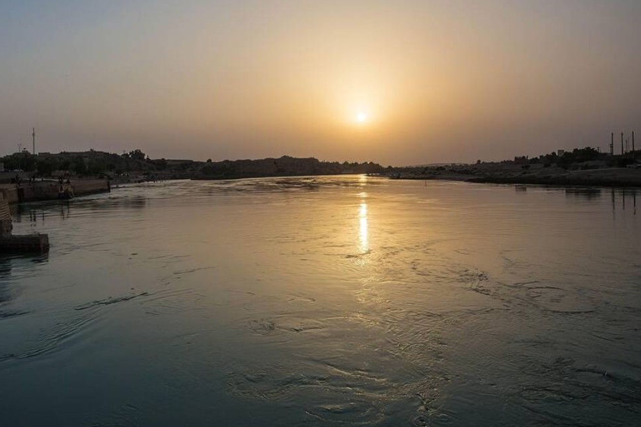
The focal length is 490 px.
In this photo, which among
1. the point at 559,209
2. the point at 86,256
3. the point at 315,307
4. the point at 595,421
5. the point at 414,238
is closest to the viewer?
the point at 595,421

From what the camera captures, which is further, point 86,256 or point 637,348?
point 86,256

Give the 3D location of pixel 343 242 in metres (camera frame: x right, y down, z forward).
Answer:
(0.80, 1.09, 19.48)

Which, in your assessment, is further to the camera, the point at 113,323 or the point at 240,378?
the point at 113,323

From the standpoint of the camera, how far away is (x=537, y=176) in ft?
257

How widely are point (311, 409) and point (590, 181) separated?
188ft

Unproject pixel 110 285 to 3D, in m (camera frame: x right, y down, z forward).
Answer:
(-5.39, 1.83, 12.15)

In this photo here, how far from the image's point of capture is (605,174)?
206ft

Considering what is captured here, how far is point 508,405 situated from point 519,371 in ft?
3.52

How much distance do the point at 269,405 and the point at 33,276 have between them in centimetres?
1003

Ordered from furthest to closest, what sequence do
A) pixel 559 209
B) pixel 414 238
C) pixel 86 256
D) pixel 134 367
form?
pixel 559 209
pixel 414 238
pixel 86 256
pixel 134 367

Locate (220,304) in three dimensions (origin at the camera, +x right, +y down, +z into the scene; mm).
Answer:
(-2160, 1926, 10429)

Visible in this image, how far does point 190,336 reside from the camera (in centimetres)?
850

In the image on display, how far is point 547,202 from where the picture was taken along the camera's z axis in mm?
37479

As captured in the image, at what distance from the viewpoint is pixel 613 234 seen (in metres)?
20.3

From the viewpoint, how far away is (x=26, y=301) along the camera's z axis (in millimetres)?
10523

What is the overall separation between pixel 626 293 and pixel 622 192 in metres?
38.7

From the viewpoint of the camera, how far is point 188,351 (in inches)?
308

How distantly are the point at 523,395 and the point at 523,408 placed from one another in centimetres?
37

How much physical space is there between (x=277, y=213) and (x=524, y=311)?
2337 cm

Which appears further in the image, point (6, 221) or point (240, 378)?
point (6, 221)

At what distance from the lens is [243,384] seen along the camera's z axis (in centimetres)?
669

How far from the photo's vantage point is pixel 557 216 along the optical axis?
27.5 m
